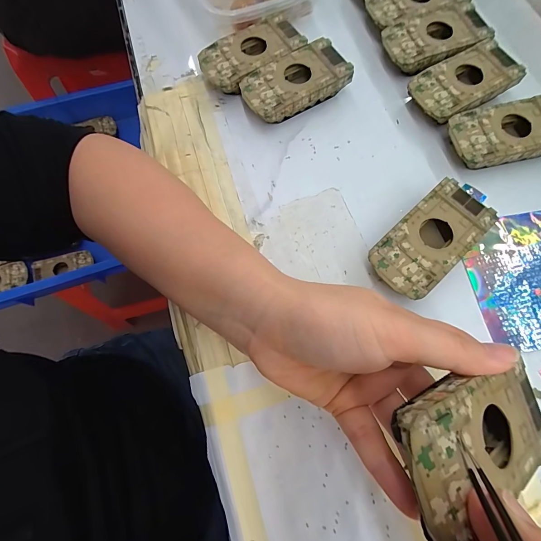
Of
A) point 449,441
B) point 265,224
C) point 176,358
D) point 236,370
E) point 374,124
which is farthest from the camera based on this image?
point 176,358

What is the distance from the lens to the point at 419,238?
0.232 metres

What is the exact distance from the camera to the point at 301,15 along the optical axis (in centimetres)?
33.5

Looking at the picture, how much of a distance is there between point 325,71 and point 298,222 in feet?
0.463

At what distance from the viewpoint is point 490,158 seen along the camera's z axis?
0.255 metres

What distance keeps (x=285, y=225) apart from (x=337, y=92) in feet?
0.481

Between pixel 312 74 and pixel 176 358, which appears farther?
pixel 176 358

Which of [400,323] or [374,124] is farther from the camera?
[374,124]

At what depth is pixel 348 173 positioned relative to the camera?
280 millimetres

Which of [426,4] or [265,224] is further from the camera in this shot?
[426,4]

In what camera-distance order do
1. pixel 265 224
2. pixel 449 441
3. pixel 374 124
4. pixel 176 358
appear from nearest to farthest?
pixel 449 441, pixel 265 224, pixel 374 124, pixel 176 358

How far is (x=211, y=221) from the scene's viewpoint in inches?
7.91

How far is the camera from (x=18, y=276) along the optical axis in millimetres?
544

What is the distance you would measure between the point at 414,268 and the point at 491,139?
0.136m

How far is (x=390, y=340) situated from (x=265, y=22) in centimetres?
32.2

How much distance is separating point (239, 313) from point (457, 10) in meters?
0.366

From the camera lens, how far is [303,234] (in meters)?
0.261

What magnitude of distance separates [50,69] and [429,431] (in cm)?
104.1

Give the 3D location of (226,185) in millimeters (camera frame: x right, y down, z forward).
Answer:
(-39, -75, 277)

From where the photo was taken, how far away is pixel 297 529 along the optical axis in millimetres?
198

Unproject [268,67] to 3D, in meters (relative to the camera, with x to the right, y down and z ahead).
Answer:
(-0.001, -0.184, 0.286)

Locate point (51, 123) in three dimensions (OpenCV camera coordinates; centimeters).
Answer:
(-16.6, -11.2, 24.1)

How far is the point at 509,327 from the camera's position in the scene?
234 millimetres
